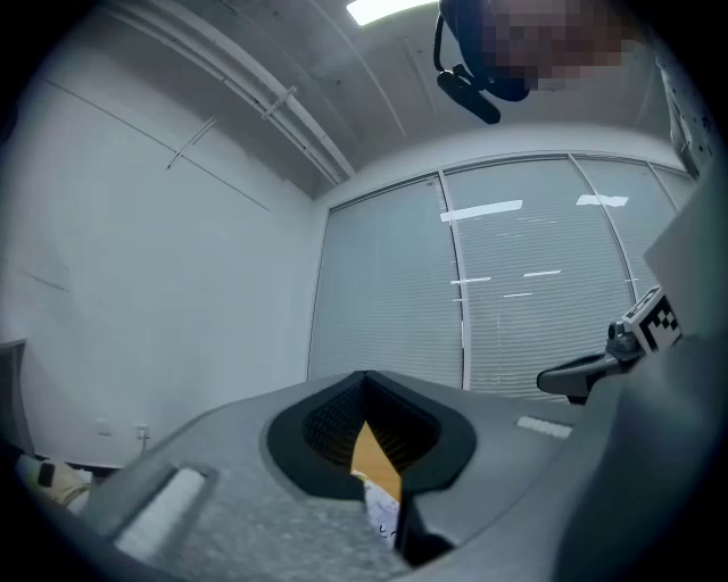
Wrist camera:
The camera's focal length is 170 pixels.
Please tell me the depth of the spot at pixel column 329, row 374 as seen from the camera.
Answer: Its depth is about 113.9 centimetres.
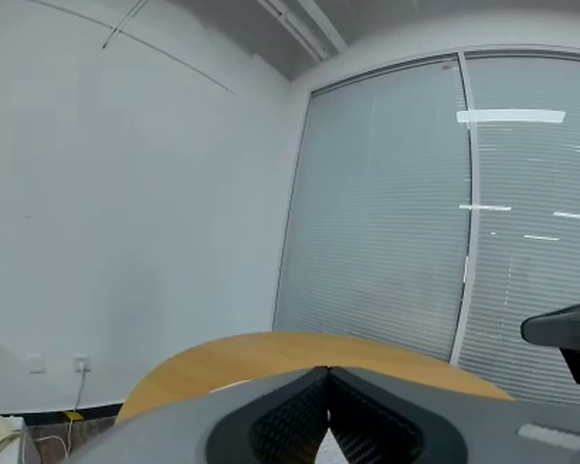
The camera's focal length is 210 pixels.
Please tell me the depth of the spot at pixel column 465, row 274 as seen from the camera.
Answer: Its depth is about 68.6 centimetres.
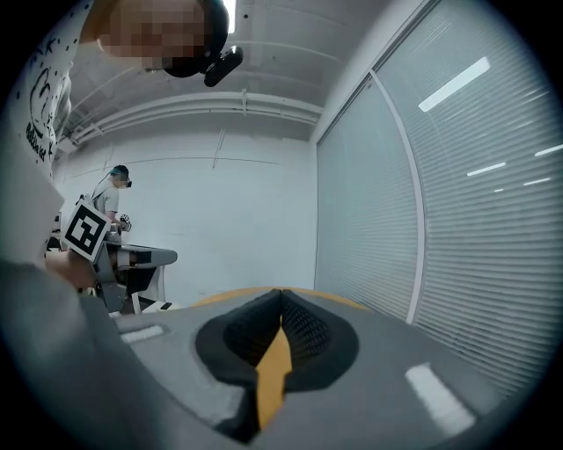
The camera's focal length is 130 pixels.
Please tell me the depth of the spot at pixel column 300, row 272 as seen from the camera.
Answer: Its depth is about 168.8 centimetres.
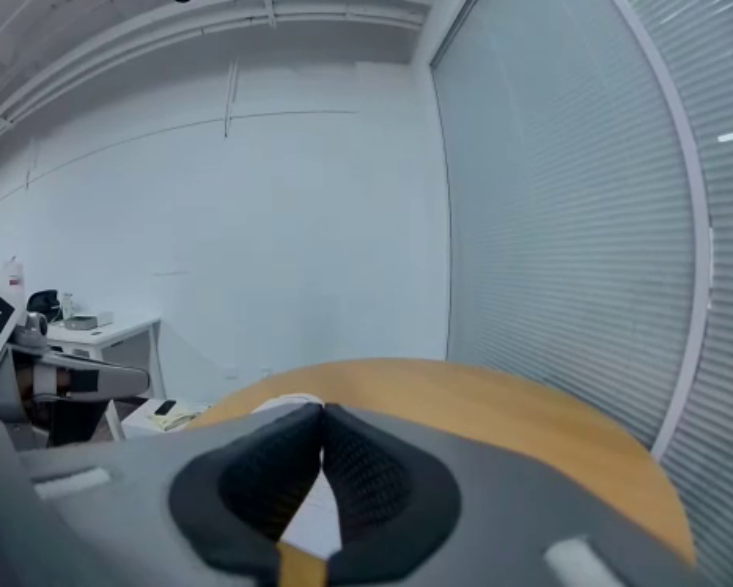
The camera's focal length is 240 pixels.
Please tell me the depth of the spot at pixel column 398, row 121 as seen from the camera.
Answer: Its depth is about 144.7 centimetres.
